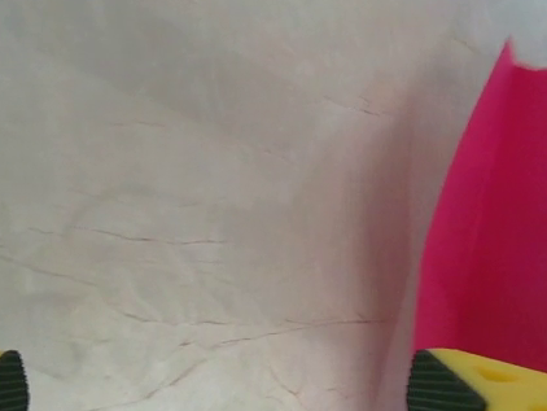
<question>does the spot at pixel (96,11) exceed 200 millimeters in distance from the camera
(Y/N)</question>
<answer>N</answer>
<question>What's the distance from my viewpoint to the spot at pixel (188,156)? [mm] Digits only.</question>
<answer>157</answer>
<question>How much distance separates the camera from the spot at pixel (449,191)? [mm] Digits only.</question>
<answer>224</answer>
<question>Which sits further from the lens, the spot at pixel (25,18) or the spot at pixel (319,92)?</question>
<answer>spot at pixel (319,92)</answer>
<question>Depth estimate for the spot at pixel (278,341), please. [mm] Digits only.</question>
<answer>180</answer>
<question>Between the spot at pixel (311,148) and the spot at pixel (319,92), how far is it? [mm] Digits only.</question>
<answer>21</answer>
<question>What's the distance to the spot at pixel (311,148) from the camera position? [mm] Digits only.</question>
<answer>185</answer>
